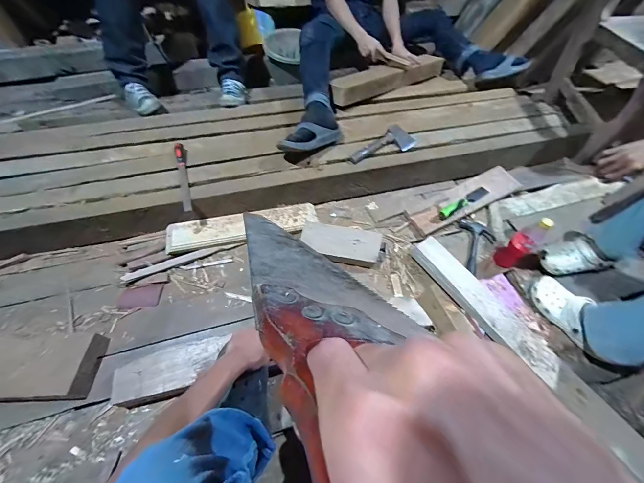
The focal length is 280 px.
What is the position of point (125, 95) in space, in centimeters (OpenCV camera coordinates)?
(-81.8, -61.0, 116.4)

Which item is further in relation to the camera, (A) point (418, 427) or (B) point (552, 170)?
(B) point (552, 170)

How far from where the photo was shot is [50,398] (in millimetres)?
630

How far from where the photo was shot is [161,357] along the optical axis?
67.7 cm

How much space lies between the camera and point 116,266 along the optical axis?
832 mm

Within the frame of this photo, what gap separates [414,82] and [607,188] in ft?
2.900

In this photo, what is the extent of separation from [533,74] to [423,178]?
1.004 metres

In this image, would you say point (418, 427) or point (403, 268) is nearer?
point (418, 427)

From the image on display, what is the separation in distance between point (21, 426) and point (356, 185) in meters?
1.068

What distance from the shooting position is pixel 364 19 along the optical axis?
1.325m

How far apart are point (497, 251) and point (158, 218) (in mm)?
1099

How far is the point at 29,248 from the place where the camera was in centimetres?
84.6

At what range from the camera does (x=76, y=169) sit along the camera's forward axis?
941 mm

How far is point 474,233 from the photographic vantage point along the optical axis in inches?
37.59

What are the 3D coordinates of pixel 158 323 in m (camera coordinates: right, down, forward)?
(-0.449, 0.227, 0.770)

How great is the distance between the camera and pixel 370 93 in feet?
3.755

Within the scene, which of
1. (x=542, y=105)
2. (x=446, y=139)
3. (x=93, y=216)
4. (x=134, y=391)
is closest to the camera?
(x=134, y=391)

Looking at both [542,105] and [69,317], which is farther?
[542,105]

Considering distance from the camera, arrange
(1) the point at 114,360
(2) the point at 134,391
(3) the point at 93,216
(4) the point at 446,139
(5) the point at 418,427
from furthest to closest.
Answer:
1. (4) the point at 446,139
2. (3) the point at 93,216
3. (1) the point at 114,360
4. (2) the point at 134,391
5. (5) the point at 418,427

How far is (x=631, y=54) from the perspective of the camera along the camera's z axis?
3.379ft

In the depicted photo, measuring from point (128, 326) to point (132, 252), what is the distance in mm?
234

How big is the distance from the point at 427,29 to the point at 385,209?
47.94 inches

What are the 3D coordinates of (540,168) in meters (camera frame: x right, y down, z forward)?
(0.886, -0.297, 1.137)
